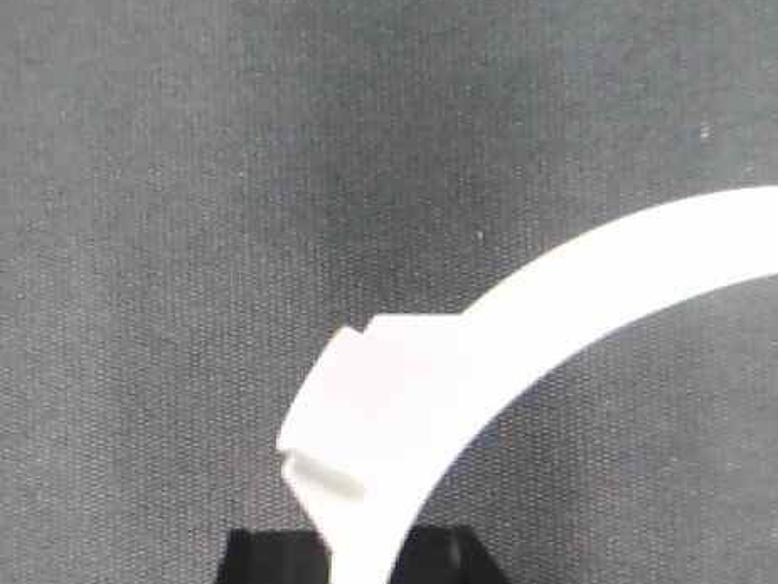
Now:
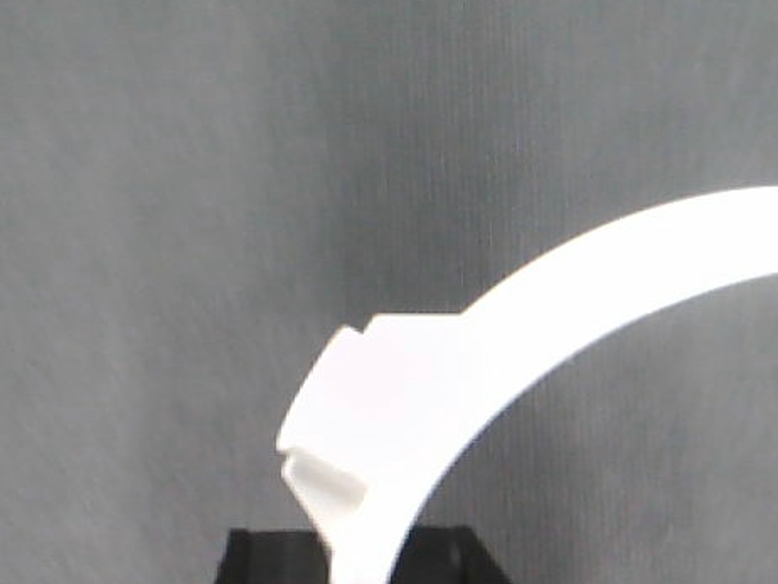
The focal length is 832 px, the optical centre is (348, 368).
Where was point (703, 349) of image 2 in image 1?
hidden
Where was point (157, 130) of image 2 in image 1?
[120, 31]
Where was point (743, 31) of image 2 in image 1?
out of view
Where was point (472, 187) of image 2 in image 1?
[466, 90]
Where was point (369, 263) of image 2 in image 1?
[354, 176]
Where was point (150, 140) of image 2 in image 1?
[113, 42]
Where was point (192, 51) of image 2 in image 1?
out of view
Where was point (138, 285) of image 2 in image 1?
[105, 203]
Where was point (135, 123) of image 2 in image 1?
[96, 23]
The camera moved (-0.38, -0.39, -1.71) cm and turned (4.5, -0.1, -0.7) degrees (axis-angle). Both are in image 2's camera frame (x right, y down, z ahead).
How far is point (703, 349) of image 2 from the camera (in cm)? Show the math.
In image 1: hidden, so can't triangulate
Depth ~ 25.8 cm
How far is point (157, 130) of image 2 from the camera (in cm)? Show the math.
In image 1: (120, 31)
Lens distortion: small
With the camera's turn undone = (120, 31) rotated by (-4.5, 0.1, 0.7) degrees = (132, 102)
Disparity in y = 102 - 130 = -28 px
Pixels from centre = 102 - 368 = -266 px
Depth = (focal length * move down - pixels from centre * move ahead) / disparity = (832 * (-0.39) - (-266) * (-1.71)) / (-28) = (-324.48 - 454.86) / (-28) = -779.34 / (-28) = 27.8 cm
